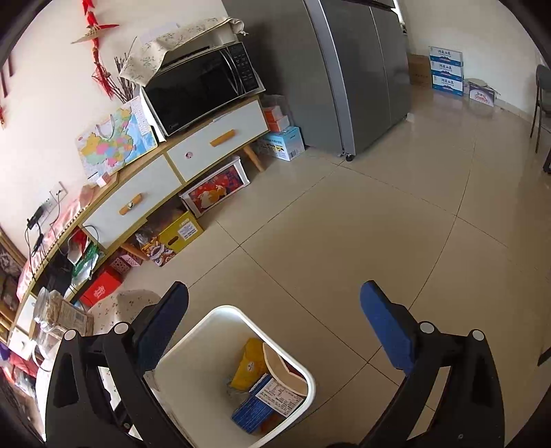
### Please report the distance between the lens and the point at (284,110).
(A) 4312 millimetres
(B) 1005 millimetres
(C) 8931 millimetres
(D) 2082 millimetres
B

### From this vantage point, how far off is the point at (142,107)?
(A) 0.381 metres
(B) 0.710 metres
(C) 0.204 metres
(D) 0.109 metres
B

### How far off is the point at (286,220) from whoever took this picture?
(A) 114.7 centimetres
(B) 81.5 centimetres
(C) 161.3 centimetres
B

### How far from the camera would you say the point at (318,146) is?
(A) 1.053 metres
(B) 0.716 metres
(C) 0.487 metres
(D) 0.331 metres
A

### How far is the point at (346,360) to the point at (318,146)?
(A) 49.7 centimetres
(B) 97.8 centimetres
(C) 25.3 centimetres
B

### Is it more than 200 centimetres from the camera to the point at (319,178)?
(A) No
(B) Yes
A

